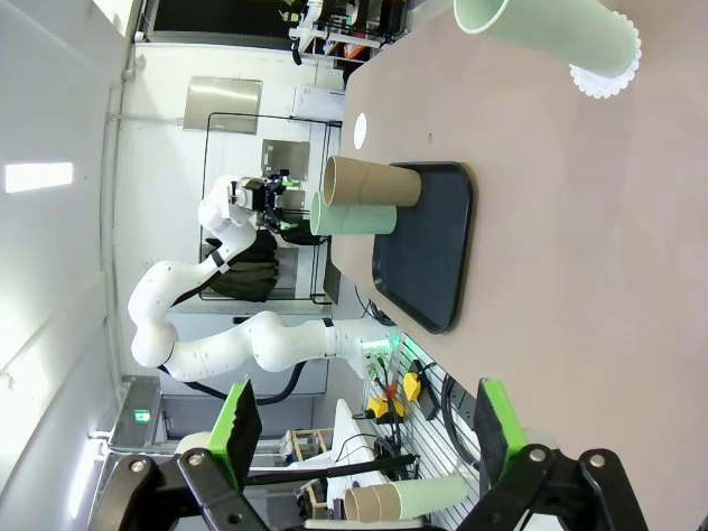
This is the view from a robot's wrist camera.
Q: Depth-wise, pixel column 291, row 233 or pixel column 524, row 476: which comes first? Answer in a sentence.
A: In the depth comparison of pixel column 291, row 233 and pixel column 524, row 476, the closer one is pixel column 524, row 476.
Q: Compare the depth of pixel column 74, row 485 and pixel column 126, row 295; which is closer to the camera? Answer in a sentence.
A: Of pixel column 74, row 485 and pixel column 126, row 295, the lower depth value goes to pixel column 74, row 485.
Q: Depth estimate for pixel column 324, row 74, please. Answer in a sentence.
A: From the lens, pixel column 324, row 74 is about 418 cm away.
